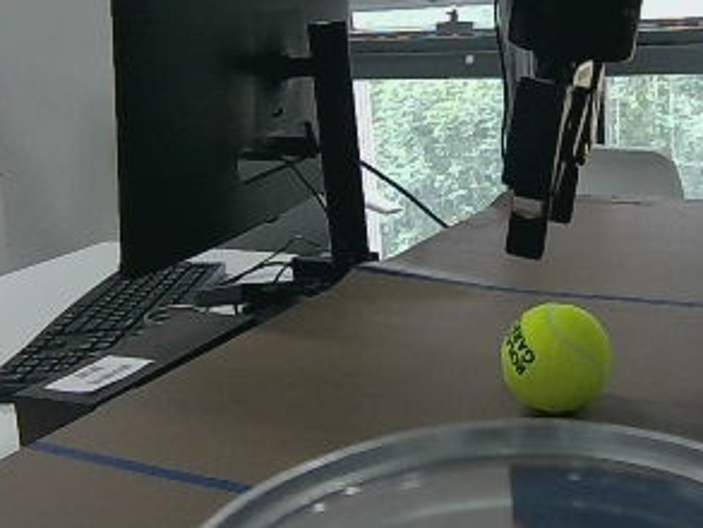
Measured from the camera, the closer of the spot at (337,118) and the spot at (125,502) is the spot at (125,502).
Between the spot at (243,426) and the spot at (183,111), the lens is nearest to the spot at (243,426).
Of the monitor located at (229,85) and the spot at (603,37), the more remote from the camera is the monitor located at (229,85).
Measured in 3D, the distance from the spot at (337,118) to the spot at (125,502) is 58 cm.
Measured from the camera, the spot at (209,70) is 104 cm away.
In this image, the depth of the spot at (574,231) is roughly 114 cm.
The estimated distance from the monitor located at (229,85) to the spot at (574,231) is 38 cm.
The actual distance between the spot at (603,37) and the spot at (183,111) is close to 51 cm.
